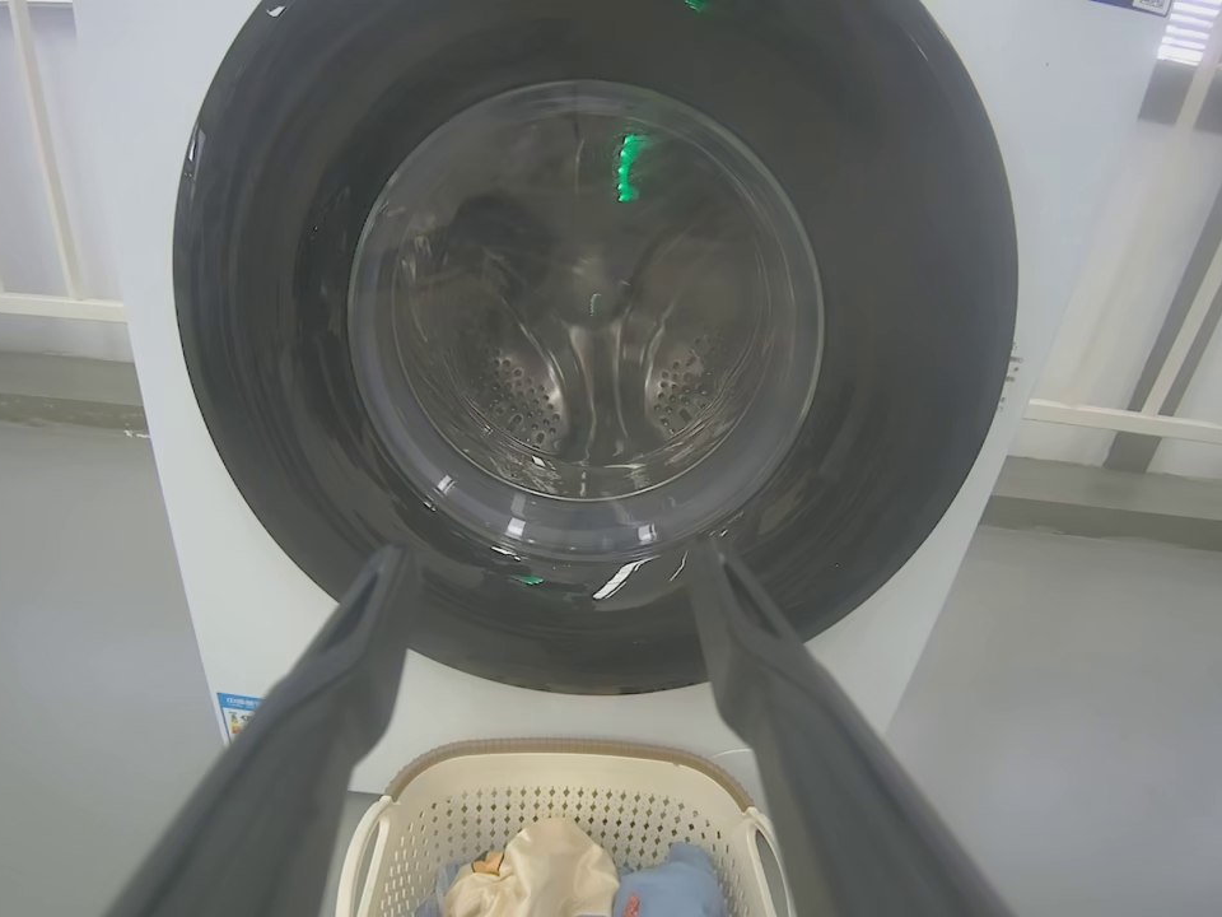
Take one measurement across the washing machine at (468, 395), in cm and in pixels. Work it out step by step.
Actual span ≈ 59.2 cm
Edges: (144, 395), (1022, 395)
Apparent span = 1022 - 144 = 878 px
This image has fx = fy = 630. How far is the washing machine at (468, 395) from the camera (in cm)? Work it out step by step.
Distance from the camera = focal length · actual span / apparent span = 630 · 59.2 / 878 = 42.5 cm
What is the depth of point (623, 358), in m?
0.438
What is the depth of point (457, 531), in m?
0.458
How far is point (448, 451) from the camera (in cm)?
46.1
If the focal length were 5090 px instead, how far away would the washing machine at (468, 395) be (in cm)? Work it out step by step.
Distance from the camera = focal length · actual span / apparent span = 5090 · 59.2 / 878 = 343.2 cm
